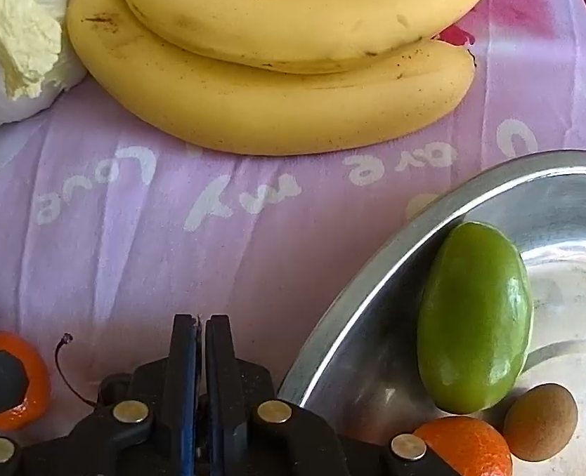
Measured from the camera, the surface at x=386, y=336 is 12.9 cm away.
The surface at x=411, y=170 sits 16.6 cm from the camera.
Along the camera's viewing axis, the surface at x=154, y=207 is 16.1 cm out.
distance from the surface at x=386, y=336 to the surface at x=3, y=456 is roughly 10.7 cm
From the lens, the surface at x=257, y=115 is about 15.3 cm away.
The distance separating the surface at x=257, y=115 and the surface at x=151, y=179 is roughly 5.0 cm.
